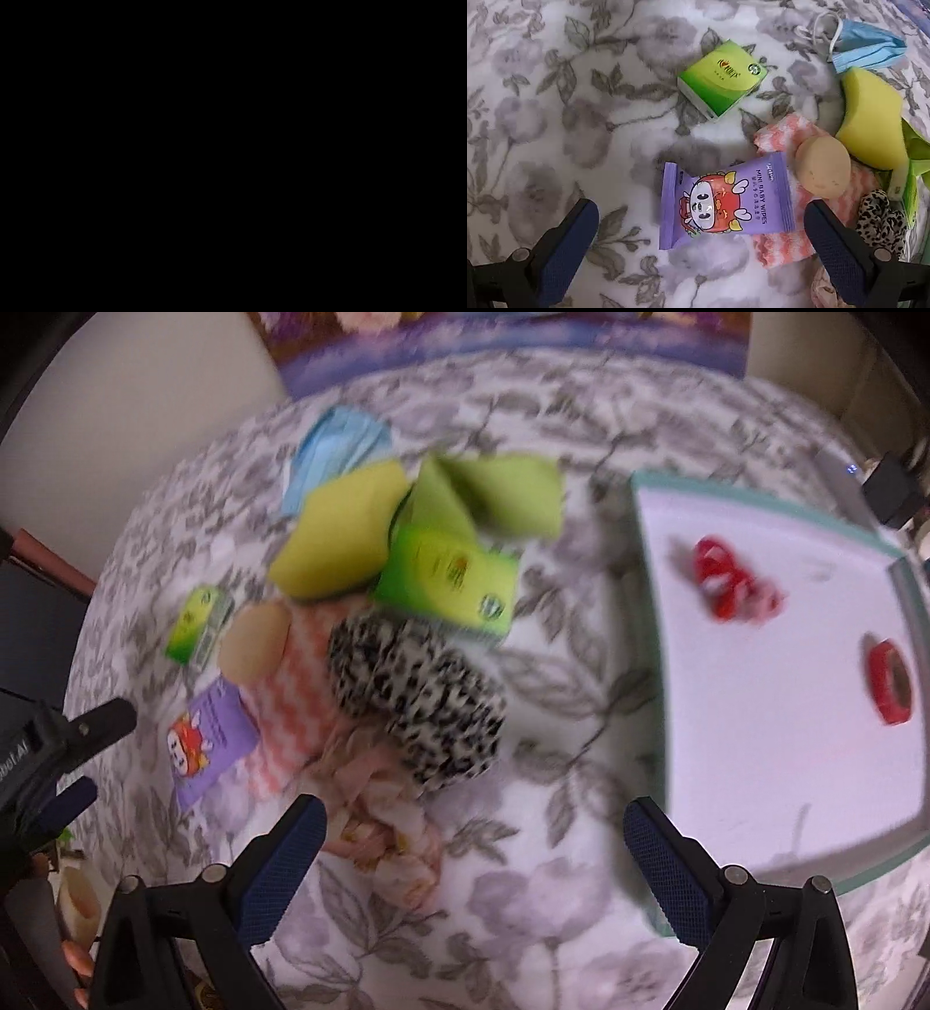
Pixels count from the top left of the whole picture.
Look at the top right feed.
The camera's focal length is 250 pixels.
Q: Before I pick it up, is the green tissue pack near column 724, row 77 wider than 3 centimetres? Answer yes or no.
A: yes
Q: Depth-wise, the beige round sponge near column 823, row 171 or the blue face mask near column 865, row 47: which comes first?
A: the beige round sponge
Q: Which would the camera see as farther away: the pink-and-white cloth near column 778, row 242 or the floral blanket near column 535, row 53?
A: the floral blanket
Q: What's the camera depth reading for the yellow sponge near column 870, row 119? Round it. Say it as you would aloud.
A: nineteen centimetres
Q: How far off is the green tissue pack near column 724, row 77 from whoever took this picture? Round it. Say it as you would aloud.
A: twenty centimetres
